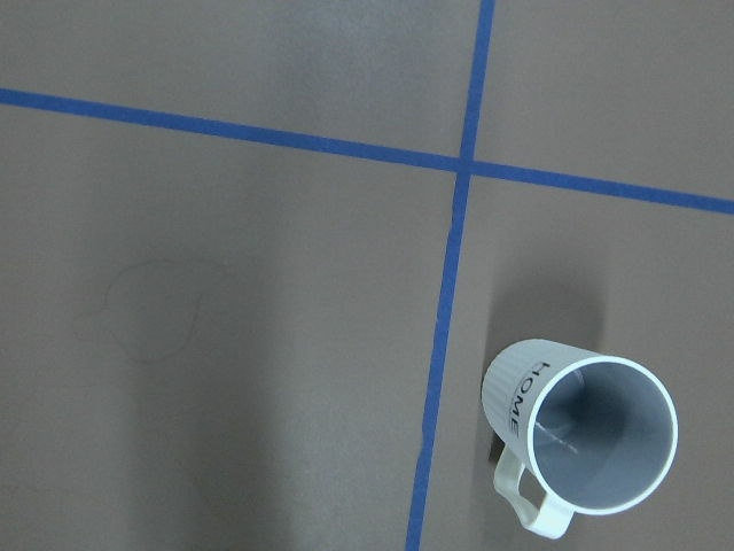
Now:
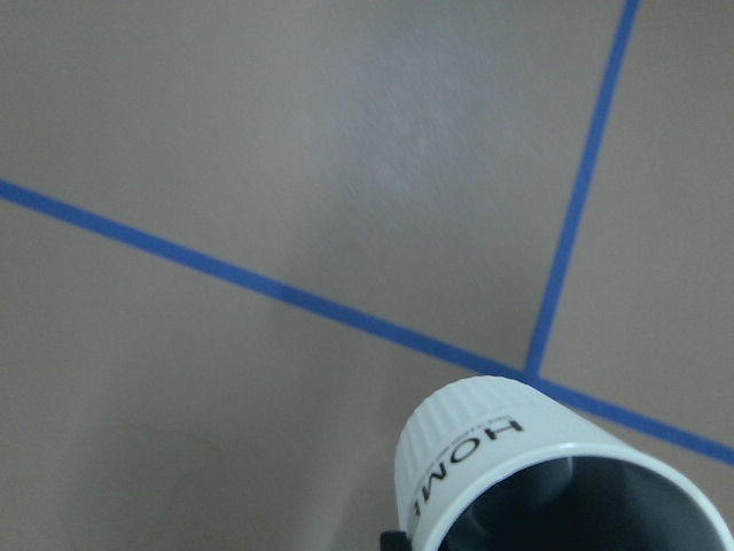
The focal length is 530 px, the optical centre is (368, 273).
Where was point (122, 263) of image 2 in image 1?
[137, 156]
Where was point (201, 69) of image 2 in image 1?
out of view
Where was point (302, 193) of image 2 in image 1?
[268, 69]
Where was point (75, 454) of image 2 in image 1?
[141, 307]
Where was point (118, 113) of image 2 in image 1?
[101, 30]
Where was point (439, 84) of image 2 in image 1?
out of view
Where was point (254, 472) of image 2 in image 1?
[279, 298]
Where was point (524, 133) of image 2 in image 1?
out of view
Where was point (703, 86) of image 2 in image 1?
out of view
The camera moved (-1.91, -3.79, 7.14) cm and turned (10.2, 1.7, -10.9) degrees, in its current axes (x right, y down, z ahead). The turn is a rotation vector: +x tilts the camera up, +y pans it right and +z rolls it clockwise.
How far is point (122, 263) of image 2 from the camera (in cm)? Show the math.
Match in image 1: (137, 156)
Lens distortion: small
With the camera's turn undone = (137, 156) rotated by (-10.2, -1.7, 10.9) degrees = (143, 209)
Shift in y = 209 − 263 = -54 px
Pixels from centre = 209 − 273 = -64 px
Depth = (focal length × move down − pixels from centre × move ahead) ÷ shift = (530 × (-3.79) − (-64) × 7.14) ÷ (-54) = (-2008.7 − (-456.96)) ÷ (-54) = -1551.74 ÷ (-54) = 28.7 cm
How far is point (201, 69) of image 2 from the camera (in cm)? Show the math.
Match in image 1: out of view, so can't triangulate
Estimated depth ≈ 30.7 cm
